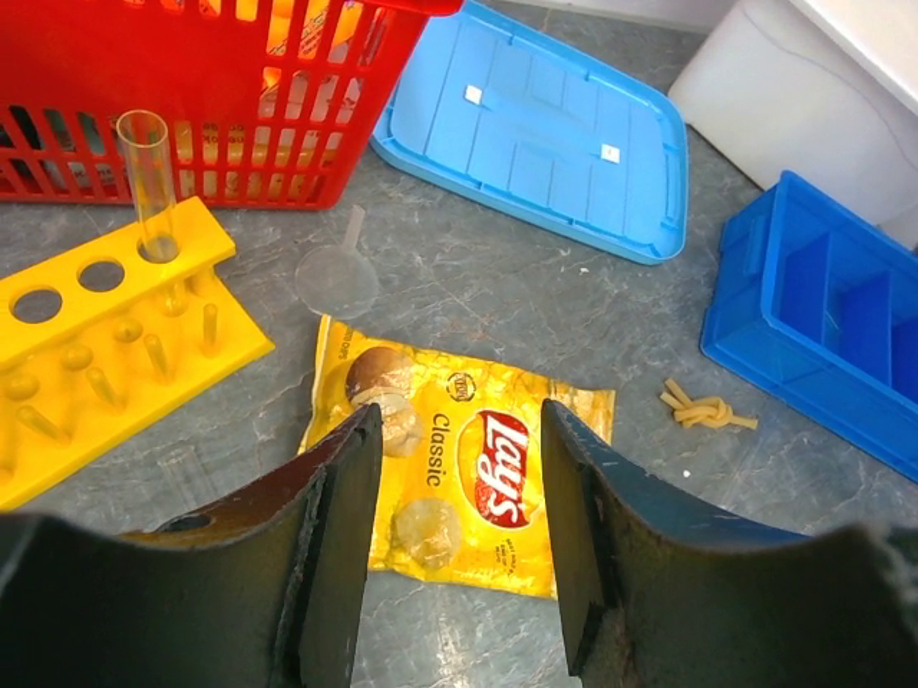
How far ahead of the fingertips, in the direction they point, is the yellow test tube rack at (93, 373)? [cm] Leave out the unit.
9.3
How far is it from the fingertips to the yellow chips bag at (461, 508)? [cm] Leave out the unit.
25.1
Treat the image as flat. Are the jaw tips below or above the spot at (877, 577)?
above
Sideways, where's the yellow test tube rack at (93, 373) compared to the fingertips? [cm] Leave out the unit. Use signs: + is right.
-18.9
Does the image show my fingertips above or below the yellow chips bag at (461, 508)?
above
